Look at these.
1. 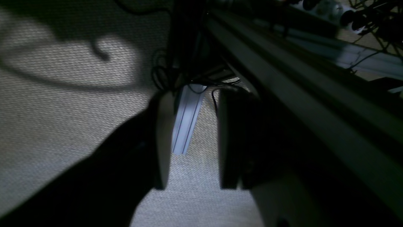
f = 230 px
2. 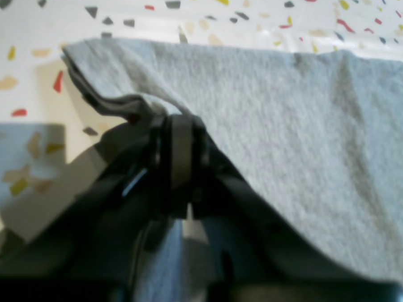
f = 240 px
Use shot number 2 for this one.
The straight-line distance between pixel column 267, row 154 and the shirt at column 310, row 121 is 2 inches.
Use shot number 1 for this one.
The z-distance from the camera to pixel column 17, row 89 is 19 inches.
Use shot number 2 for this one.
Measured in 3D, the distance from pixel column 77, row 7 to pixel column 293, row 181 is 7 inches.
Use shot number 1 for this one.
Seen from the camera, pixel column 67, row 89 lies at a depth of 19 inches.
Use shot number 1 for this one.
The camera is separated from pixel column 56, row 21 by 17 inches.
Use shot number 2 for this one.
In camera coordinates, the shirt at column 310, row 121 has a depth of 7 inches.
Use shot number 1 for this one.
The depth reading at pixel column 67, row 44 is 18 inches.
